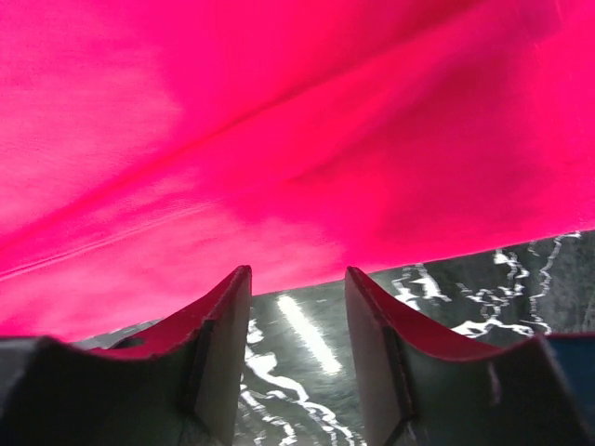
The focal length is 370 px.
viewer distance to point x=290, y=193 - 162 mm.
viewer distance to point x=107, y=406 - 46 mm.
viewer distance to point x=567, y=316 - 179 mm.
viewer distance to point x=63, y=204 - 197 mm.
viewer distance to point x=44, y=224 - 207 mm.
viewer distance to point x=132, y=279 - 221 mm.
